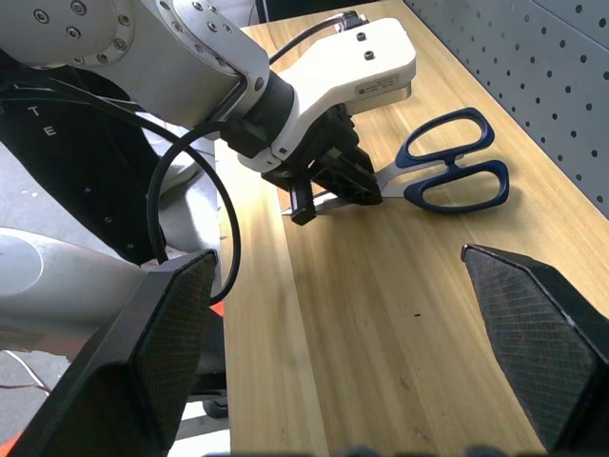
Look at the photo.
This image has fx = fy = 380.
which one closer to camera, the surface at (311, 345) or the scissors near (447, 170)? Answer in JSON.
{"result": "surface at (311, 345)"}
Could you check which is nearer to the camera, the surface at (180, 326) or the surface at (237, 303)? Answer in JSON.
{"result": "surface at (180, 326)"}
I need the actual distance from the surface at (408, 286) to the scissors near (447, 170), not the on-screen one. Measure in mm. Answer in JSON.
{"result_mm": 98}
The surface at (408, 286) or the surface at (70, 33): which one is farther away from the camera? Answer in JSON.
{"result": "surface at (408, 286)"}
